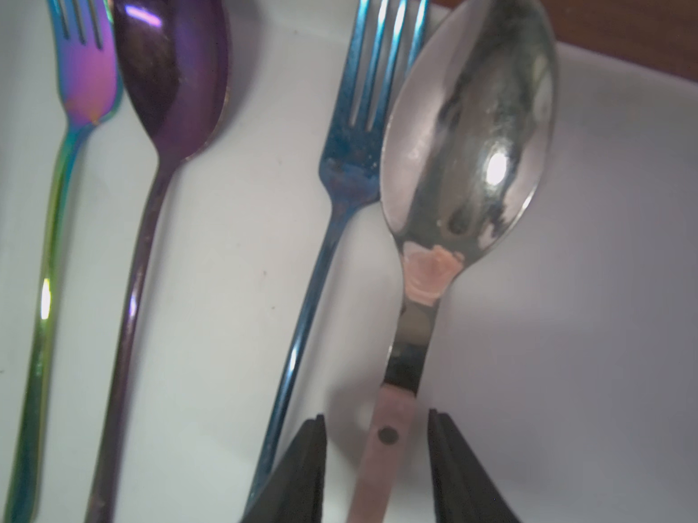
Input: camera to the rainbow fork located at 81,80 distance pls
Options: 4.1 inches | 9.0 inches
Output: 4.1 inches
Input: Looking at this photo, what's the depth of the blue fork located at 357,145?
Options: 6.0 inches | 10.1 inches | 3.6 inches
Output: 3.6 inches
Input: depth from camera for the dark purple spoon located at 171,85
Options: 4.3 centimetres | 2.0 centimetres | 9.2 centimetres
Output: 9.2 centimetres
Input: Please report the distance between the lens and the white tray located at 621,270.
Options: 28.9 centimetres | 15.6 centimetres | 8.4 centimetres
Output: 8.4 centimetres
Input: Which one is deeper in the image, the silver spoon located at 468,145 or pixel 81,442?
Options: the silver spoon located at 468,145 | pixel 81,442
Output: pixel 81,442
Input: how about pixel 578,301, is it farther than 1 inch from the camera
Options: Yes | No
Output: Yes
